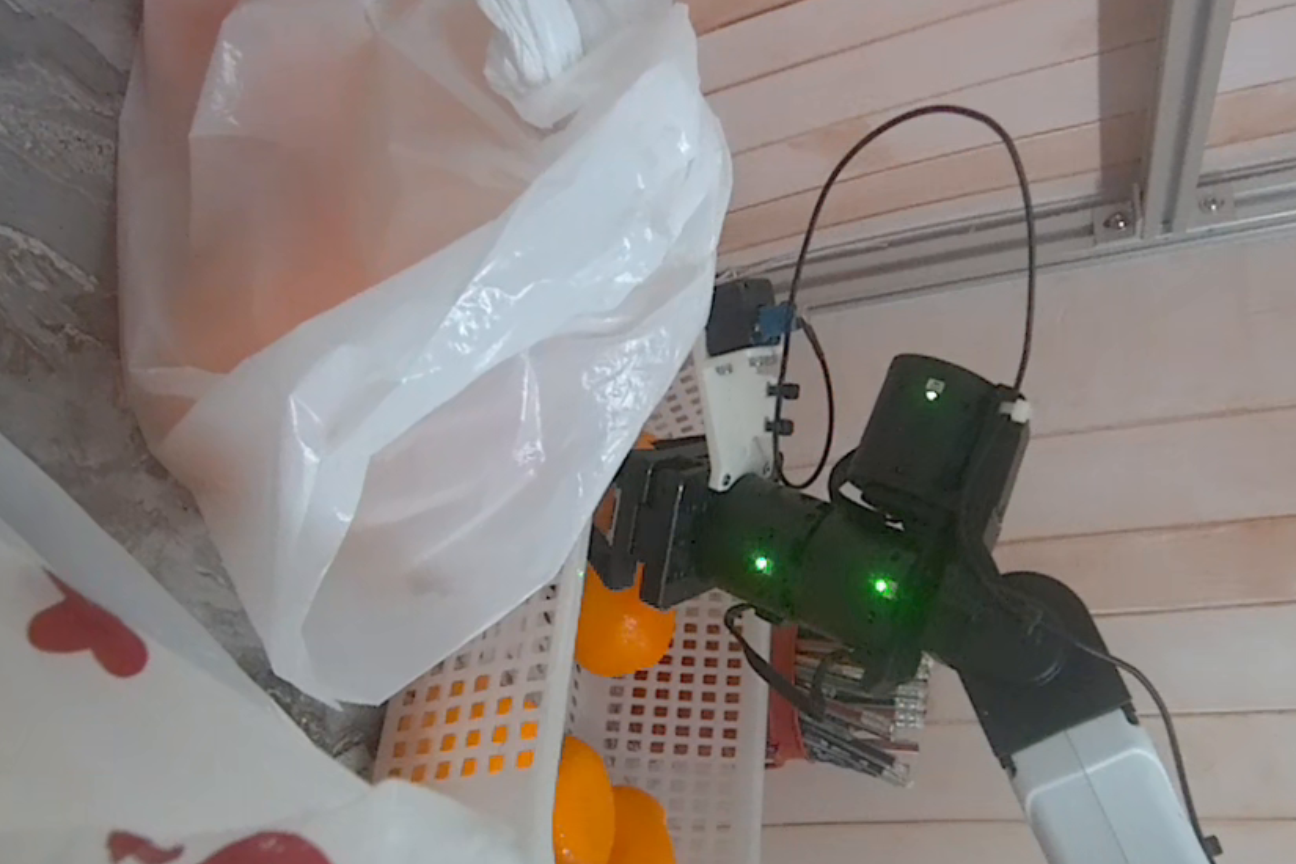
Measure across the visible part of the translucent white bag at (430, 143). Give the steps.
True size ≈ 20.0 cm
Endpoints: (130, 89), (726, 197)
Size in pixels = √((726 − 130)² + (197 − 89)²) = 606 px
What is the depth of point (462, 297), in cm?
26.3
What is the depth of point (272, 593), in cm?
30.5
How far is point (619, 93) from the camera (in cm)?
27.2
